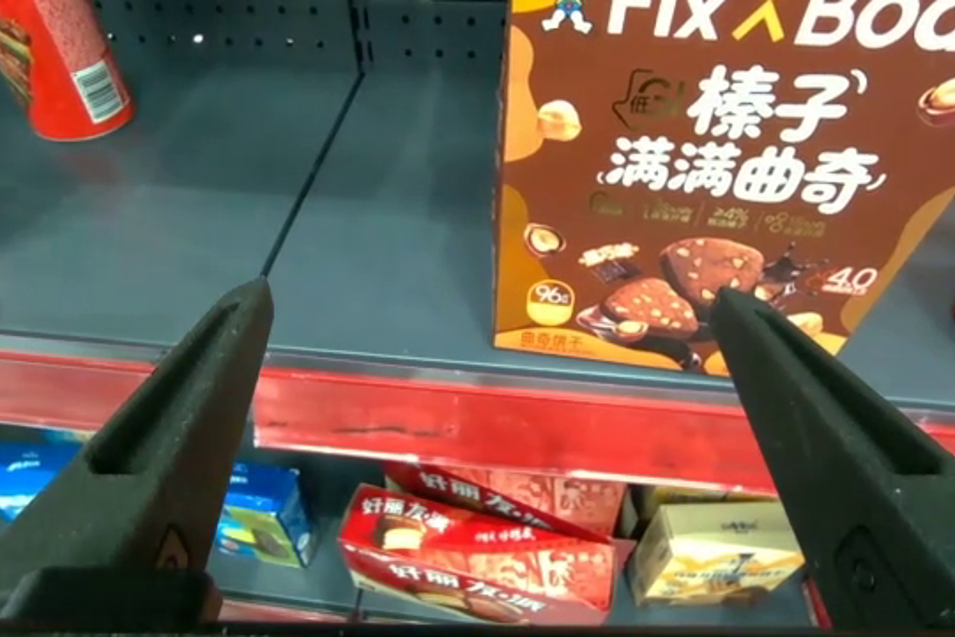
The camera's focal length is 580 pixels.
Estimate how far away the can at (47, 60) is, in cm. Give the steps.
True size ≈ 6.7 cm
Edge pixels: (6, 81), (101, 33)
Size in pixels = √((101 − 6)² + (81 − 33)²) = 106 px
Distance = focal length × true size ÷ size in pixels = 580 × 6.7 ÷ 106 = 36.7 cm
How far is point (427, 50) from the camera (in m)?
0.447
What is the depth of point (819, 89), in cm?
15.4
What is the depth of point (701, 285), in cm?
21.3
